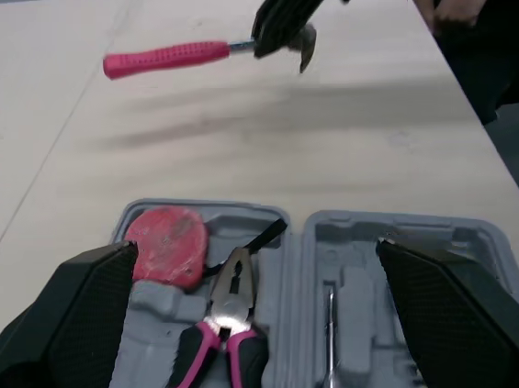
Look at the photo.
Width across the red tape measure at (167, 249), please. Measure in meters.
0.057 m
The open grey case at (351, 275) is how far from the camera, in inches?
8.4 in
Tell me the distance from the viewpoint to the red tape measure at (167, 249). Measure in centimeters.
23.2 cm
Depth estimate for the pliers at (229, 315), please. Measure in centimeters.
20.3 cm
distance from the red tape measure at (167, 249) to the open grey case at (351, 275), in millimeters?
115 mm
